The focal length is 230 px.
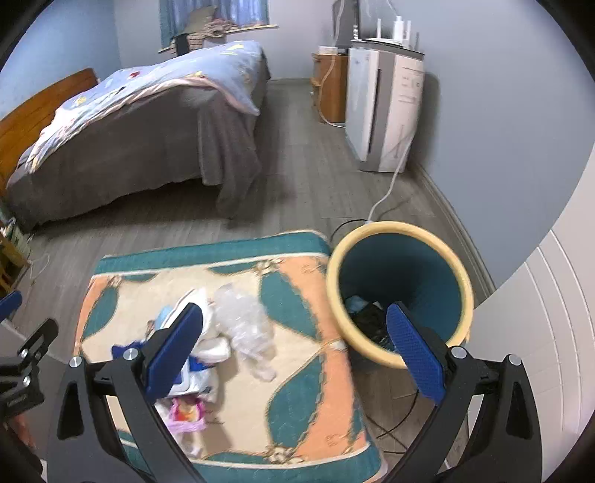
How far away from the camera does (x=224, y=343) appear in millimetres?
278

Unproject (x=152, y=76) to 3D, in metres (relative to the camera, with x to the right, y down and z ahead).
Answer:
(-0.519, -0.611, 0.545)

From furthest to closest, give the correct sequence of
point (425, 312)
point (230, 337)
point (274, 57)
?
1. point (274, 57)
2. point (425, 312)
3. point (230, 337)

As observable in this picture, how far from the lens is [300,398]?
0.806ft

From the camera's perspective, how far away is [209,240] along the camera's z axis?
0.754 meters

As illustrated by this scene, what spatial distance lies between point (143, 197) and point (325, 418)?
1.160 m

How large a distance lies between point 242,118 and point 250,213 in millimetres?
366

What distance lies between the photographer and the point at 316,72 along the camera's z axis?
134.4cm

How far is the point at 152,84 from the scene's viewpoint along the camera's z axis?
51.8cm

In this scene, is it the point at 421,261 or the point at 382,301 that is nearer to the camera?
the point at 421,261

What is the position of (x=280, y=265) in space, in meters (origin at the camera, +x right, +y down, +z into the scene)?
(-0.024, 0.036, 0.383)

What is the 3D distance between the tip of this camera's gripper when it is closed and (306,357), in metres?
0.193

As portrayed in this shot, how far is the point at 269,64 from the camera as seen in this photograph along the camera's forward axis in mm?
2345

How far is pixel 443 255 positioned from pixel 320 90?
1375 millimetres

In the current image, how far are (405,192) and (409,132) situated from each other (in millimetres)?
276

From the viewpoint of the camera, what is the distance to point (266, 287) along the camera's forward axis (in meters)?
0.360

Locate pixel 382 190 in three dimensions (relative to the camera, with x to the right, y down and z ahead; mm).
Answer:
(377, -225, 909)

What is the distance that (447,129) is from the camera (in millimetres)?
655

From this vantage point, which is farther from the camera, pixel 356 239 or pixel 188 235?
pixel 188 235

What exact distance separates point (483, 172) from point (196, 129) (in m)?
0.923

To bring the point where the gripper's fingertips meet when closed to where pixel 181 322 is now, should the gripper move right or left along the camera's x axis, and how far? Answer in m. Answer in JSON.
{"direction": "left", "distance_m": 0.050}

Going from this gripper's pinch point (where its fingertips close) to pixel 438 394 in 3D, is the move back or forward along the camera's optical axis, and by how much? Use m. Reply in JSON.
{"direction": "back", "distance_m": 0.077}

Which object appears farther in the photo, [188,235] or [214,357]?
[188,235]

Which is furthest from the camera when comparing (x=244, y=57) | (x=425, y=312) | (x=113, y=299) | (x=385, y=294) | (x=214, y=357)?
(x=244, y=57)

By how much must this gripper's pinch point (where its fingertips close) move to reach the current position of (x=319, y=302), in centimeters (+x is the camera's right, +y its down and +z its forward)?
(3.7, 5.4, 20.7)

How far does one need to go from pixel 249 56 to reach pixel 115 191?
1.044 meters

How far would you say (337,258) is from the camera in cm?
34.9
